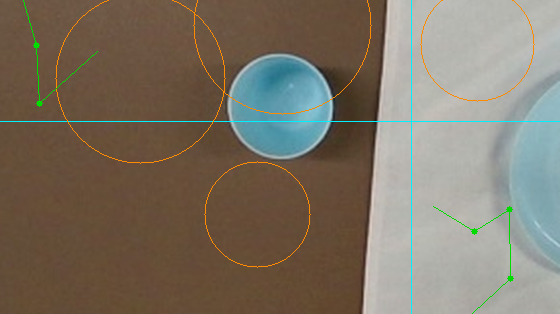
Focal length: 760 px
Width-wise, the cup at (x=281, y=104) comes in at 0.085 m.
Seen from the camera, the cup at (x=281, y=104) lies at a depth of 0.631 m.
